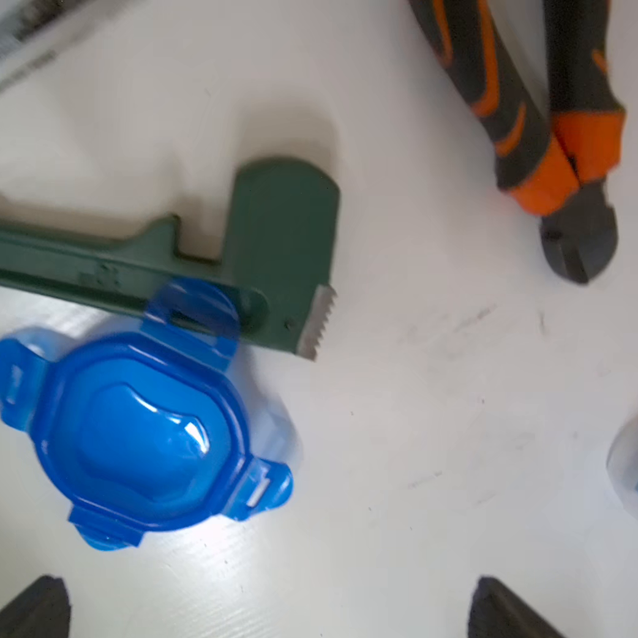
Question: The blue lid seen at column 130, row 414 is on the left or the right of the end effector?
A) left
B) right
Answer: A) left

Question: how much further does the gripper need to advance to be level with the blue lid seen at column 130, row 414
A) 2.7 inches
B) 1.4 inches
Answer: A) 2.7 inches

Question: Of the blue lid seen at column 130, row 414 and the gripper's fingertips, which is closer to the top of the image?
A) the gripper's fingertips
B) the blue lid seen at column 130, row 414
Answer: B) the blue lid seen at column 130, row 414

